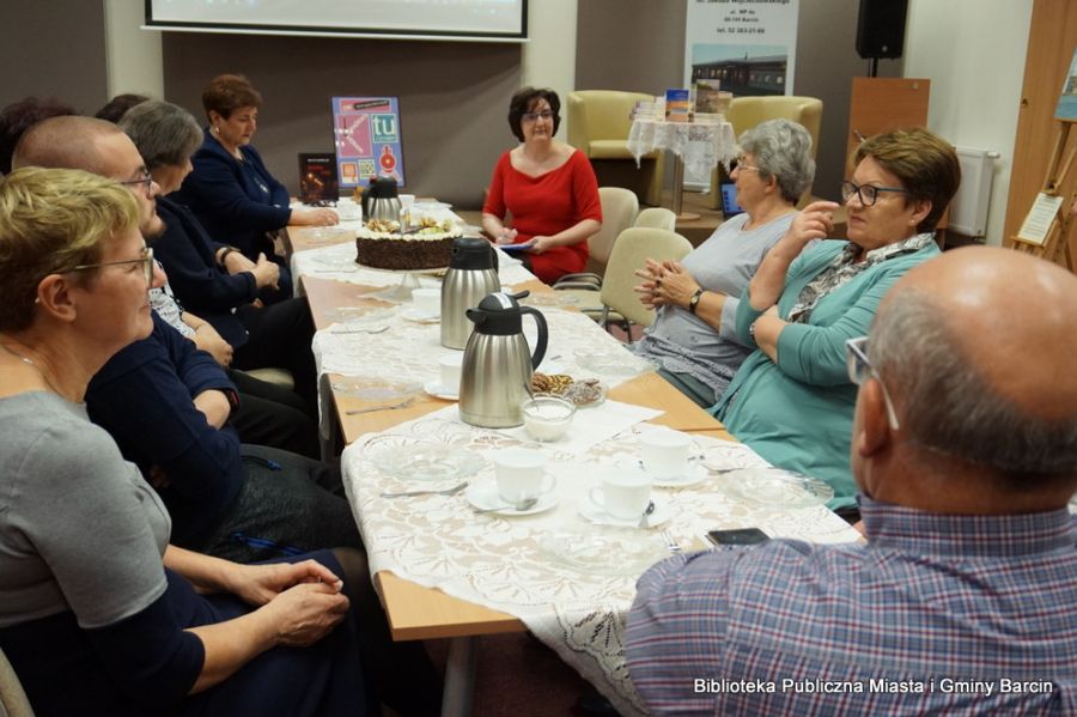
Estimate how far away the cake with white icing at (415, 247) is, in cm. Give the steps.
Edges: (355, 241), (462, 235)
True span ~ 34.8 cm
Span in the image = sqrt((462 - 355)**2 + (241 - 235)**2) = 107 px
Focal length ~ 1010 px
Distance = focal length * true span / span in the image = 1010 * 34.8 / 107 = 328.5 cm
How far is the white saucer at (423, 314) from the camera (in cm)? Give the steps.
Edges: (401, 314), (440, 317)
True span ~ 11.1 cm
Span in the image = sqrt((440 - 401)**2 + (317 - 314)**2) = 39 px
Distance = focal length * true span / span in the image = 1010 * 11.1 / 39 = 287.5 cm
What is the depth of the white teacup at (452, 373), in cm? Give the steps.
Edges: (451, 352), (451, 394)
True span ~ 8.9 cm
Span in the image = 394 - 352 = 42 px
Distance = focal length * true span / span in the image = 1010 * 8.9 / 42 = 214.0 cm
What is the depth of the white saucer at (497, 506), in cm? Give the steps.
Edges: (465, 494), (556, 504)
True span ~ 14.4 cm
Span in the image = sqrt((556 - 465)**2 + (504 - 494)**2) = 92 px
Distance = focal length * true span / span in the image = 1010 * 14.4 / 92 = 158.1 cm
